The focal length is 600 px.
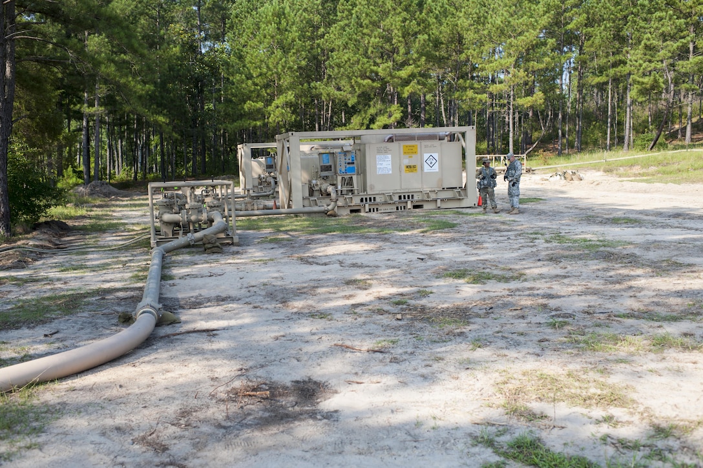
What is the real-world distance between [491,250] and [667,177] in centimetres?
1972

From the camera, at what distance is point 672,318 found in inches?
229

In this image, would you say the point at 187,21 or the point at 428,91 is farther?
the point at 187,21

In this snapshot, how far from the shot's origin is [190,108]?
161 ft

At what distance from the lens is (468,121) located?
61.6m

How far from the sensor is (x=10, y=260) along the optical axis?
10320 mm

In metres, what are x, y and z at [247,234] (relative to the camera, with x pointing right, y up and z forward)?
(-2.46, -0.01, 14.12)

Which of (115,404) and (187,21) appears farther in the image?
(187,21)

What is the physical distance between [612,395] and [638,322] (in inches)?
78.3

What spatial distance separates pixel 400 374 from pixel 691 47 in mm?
45658

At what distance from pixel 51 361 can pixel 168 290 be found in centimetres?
343

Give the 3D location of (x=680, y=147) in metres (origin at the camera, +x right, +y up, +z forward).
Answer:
(24.39, 6.39, 44.38)

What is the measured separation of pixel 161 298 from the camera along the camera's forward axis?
24.7 feet

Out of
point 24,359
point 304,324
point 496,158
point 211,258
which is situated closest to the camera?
point 24,359

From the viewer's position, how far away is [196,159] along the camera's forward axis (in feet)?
160

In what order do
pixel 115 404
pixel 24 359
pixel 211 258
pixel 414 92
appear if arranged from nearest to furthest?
pixel 115 404, pixel 24 359, pixel 211 258, pixel 414 92

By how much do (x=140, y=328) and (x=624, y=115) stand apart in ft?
210

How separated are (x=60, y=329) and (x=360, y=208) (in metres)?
12.3

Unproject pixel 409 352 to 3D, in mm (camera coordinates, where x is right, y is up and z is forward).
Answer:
(503, -1020, 5152)

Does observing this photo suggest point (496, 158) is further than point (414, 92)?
Yes

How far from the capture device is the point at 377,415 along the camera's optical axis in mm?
3916

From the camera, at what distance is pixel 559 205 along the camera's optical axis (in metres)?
18.3

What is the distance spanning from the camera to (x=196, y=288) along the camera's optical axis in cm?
811
